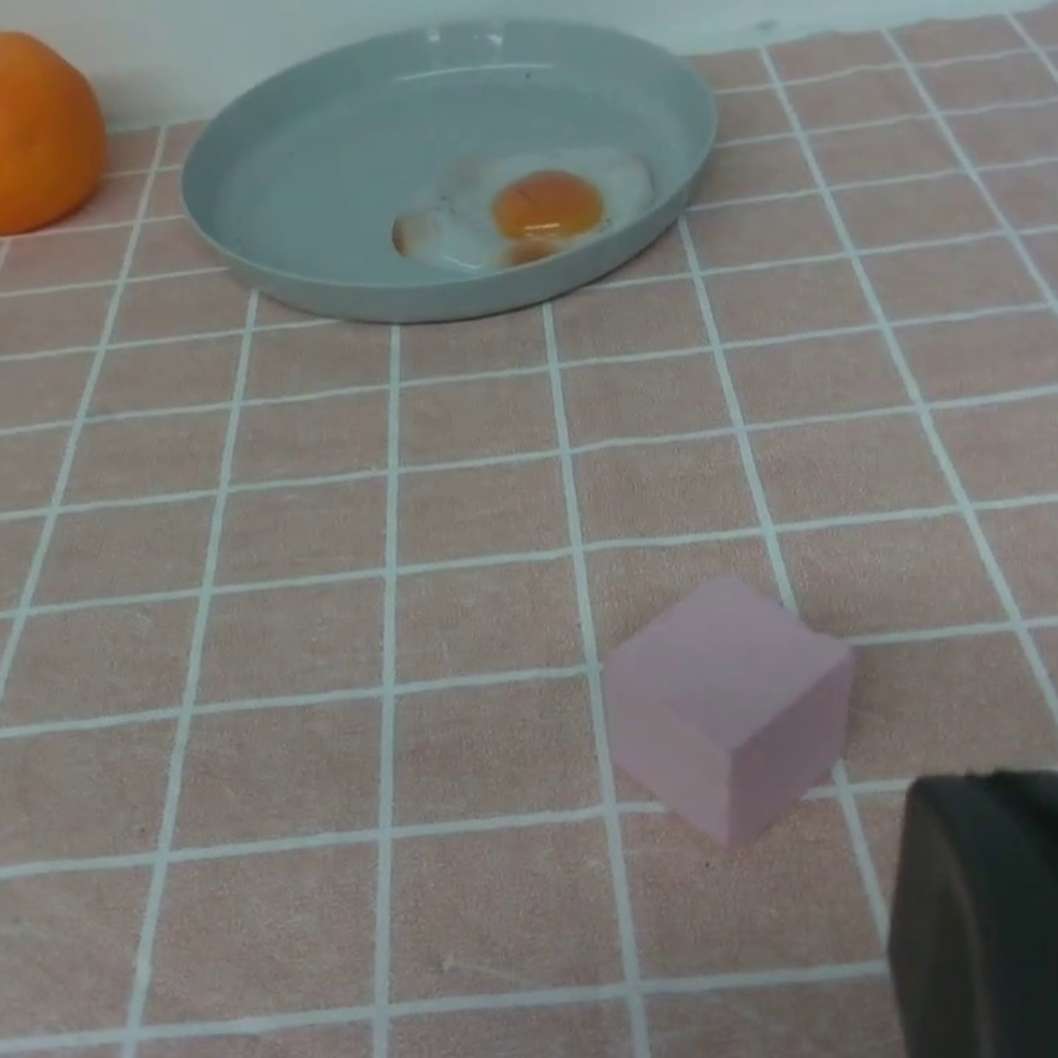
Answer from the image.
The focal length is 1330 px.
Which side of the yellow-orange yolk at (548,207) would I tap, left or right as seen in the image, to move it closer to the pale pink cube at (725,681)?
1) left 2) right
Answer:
1
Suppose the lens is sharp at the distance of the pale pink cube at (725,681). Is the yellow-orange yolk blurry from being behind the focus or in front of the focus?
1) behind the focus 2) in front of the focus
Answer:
1
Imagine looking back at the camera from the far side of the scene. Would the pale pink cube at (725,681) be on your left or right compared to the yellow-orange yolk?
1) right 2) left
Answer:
2
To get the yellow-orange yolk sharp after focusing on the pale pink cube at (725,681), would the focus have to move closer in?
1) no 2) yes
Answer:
1
